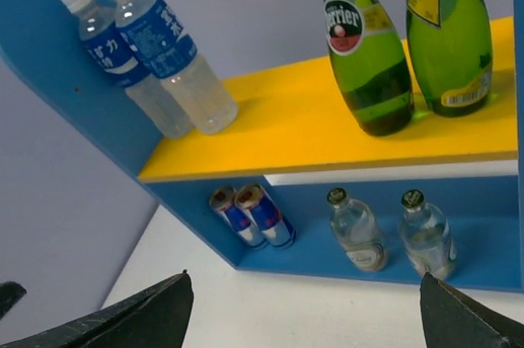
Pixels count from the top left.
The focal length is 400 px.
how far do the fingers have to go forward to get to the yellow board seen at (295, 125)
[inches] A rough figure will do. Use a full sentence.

The fingertips would come level with the yellow board seen at (295, 125) after a forward move of 13 in.

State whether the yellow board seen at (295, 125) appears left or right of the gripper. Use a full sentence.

With respect to the fingers, the yellow board seen at (295, 125) is located on the left.

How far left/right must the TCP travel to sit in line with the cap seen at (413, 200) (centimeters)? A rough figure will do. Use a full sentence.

The left/right displacement of the cap seen at (413, 200) relative to the tool tip is 11 cm right.

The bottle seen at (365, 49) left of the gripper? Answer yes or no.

no

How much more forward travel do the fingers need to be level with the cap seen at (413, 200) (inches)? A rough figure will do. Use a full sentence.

The fingertips would come level with the cap seen at (413, 200) after a forward move of 10 in.

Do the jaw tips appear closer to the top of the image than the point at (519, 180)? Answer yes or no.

No.

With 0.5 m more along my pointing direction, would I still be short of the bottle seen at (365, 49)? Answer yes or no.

no

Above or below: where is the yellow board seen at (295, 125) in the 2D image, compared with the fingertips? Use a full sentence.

The yellow board seen at (295, 125) appears above the fingertips in the 2D image.

